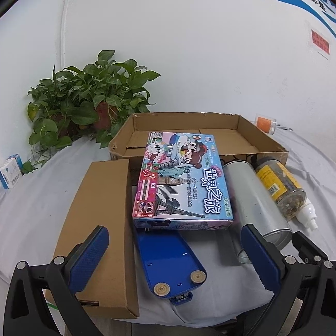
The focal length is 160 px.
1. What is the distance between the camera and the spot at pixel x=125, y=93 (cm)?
61.4 cm
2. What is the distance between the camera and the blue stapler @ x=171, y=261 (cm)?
16.5 cm
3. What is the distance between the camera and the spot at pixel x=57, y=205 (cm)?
30.9 cm
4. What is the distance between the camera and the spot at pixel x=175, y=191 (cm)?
22.3 cm
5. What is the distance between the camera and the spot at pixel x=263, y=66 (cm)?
68.1 cm
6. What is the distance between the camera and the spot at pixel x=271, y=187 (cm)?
23.6 cm
